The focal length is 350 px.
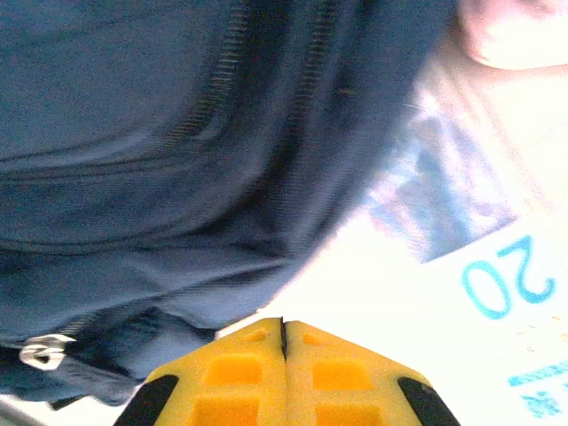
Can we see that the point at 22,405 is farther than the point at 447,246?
Yes

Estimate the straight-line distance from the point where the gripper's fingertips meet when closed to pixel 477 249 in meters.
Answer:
0.09

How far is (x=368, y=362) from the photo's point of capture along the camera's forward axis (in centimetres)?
6.9

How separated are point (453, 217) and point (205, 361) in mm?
113

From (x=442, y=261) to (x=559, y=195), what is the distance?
4.7 cm

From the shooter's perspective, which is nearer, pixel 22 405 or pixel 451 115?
pixel 451 115

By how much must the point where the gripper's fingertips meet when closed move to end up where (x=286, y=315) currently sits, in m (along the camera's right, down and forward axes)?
(0.001, 0.019, 0.086)

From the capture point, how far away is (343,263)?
0.16 meters

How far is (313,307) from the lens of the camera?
6.80 inches

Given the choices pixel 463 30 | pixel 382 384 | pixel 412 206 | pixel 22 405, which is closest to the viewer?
pixel 382 384

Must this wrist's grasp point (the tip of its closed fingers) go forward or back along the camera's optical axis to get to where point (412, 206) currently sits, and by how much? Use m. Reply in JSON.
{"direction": "forward", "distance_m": 0.052}

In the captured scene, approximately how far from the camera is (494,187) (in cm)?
13.2

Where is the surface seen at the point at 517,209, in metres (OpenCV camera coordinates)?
(0.089, -0.002, 0.131)

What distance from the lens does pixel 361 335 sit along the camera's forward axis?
16.5 cm

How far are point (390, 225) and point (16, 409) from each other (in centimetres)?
36.2

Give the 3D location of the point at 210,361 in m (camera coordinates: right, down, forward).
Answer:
(-0.014, 0.030, 0.069)

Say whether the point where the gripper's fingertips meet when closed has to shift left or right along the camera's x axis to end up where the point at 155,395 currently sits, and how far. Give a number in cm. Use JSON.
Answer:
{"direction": "left", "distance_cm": 2.3}

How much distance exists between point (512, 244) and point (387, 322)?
6.1 centimetres

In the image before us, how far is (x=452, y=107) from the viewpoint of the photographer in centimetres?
13.4

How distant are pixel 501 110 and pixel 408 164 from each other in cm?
3.8

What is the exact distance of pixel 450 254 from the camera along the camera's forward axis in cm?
14.2

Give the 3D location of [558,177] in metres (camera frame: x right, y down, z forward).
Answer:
(0.100, -0.013, 0.125)

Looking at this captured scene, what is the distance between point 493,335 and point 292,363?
112mm

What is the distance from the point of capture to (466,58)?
129 mm

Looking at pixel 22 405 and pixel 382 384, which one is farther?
pixel 22 405

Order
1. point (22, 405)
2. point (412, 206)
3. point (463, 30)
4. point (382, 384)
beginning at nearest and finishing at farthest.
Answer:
point (382, 384), point (463, 30), point (412, 206), point (22, 405)

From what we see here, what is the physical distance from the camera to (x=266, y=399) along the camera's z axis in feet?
0.19
